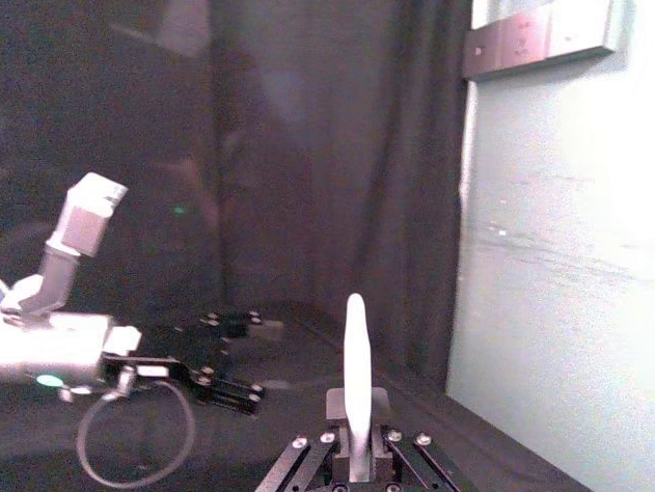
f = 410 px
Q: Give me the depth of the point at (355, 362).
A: 143 millimeters
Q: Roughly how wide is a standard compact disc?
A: About 12 cm
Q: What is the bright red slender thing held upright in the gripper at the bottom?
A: It's white, not red.
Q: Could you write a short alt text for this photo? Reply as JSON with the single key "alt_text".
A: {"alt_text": "A gripper holds a slender white item upright, with another robot arm at the left in front of dark fabric."}
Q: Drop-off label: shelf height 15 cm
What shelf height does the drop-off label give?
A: 15 cm
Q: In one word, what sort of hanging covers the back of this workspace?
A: Curtain
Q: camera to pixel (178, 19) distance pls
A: 679 millimeters
